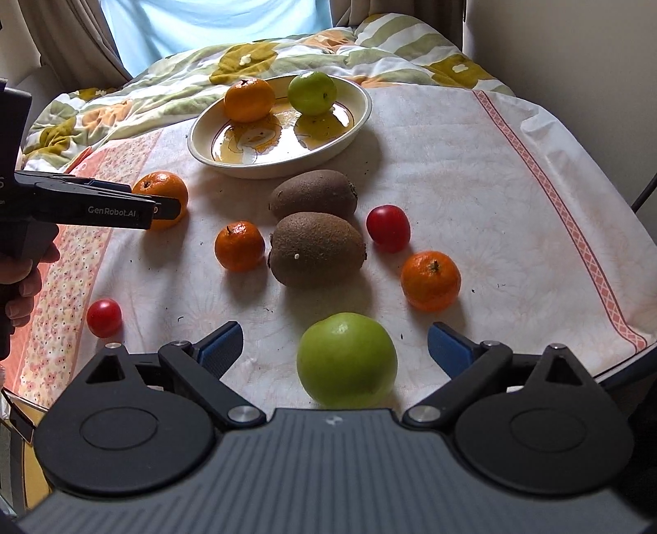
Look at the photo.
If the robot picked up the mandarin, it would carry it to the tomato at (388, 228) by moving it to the right in the frame.
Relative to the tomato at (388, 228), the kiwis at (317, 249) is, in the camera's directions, 4.8cm to the left, 1.5cm down and 2.5cm back.
